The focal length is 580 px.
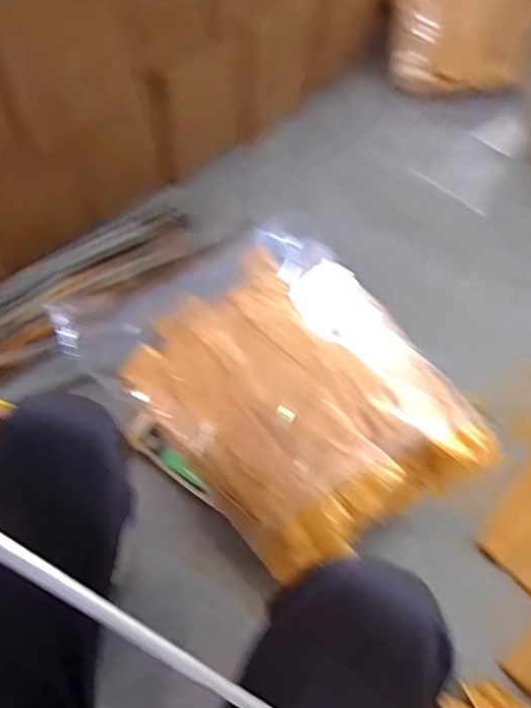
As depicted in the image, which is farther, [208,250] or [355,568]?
[208,250]

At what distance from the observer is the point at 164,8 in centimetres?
93.0

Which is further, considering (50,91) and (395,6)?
(395,6)

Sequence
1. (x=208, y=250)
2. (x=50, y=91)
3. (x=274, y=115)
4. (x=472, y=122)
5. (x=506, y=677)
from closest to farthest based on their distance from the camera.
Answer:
(x=506, y=677), (x=50, y=91), (x=208, y=250), (x=274, y=115), (x=472, y=122)

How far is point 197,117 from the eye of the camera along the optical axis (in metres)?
1.123

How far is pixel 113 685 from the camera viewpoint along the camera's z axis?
0.697 metres

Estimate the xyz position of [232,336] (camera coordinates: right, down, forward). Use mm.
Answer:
(-42, -20, 717)

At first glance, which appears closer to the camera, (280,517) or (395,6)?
(280,517)

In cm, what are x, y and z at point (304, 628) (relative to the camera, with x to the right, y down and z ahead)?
(3.0, 20.7, 42.1)

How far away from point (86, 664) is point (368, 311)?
0.544 m

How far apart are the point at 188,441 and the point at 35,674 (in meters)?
0.352

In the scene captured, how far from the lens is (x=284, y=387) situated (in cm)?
67.1

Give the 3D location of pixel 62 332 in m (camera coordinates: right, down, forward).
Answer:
(-0.317, -0.033, 0.891)

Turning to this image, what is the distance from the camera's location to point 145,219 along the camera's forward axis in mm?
1054

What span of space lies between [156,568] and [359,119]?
1059 mm

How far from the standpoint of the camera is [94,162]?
40.79 inches

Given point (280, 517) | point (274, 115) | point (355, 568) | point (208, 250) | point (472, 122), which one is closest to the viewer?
point (355, 568)

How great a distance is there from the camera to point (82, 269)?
1.008 meters

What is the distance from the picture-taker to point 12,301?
968 mm

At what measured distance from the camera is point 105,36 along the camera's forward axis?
0.882m

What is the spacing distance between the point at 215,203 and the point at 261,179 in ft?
0.420

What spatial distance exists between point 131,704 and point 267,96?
1.078 metres

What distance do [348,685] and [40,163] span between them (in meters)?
0.891
